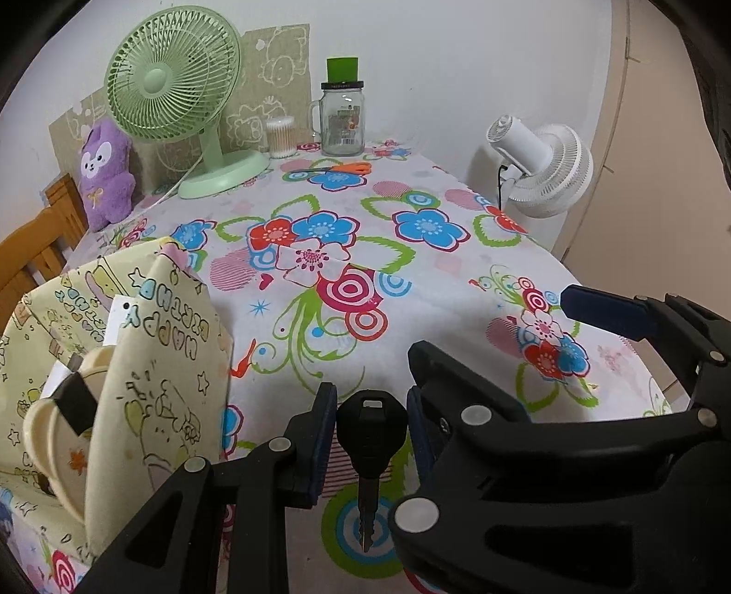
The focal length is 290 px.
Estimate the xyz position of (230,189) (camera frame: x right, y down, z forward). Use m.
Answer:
(-0.210, -0.171, 0.386)

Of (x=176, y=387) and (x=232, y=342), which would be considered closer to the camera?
(x=176, y=387)

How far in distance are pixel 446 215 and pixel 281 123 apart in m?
0.35

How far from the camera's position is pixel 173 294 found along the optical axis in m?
0.12

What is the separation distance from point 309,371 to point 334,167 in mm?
354

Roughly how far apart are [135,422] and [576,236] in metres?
1.39

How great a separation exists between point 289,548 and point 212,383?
4.03 inches

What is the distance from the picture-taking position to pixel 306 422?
89 mm

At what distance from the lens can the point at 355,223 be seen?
0.978 ft

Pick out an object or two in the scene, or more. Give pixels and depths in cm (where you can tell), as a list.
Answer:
- green desk fan [176, 88]
- flowered tablecloth [411, 273]: 24.2 cm
- purple plush toy [105, 173]
- white fan [541, 167]: 55.0 cm
- glass jar [342, 118]
- black-headed key [371, 422]: 10.3 cm

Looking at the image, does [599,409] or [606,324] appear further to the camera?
[599,409]

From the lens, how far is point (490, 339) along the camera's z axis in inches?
7.65

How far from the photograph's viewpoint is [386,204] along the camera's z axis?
1.085 feet

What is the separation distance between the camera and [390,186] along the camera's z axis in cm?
36.6

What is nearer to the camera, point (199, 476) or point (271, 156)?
point (199, 476)

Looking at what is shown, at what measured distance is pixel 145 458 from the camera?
65mm

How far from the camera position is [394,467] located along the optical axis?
13.5 centimetres

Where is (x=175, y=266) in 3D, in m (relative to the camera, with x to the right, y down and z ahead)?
(-0.095, -0.017, 0.119)
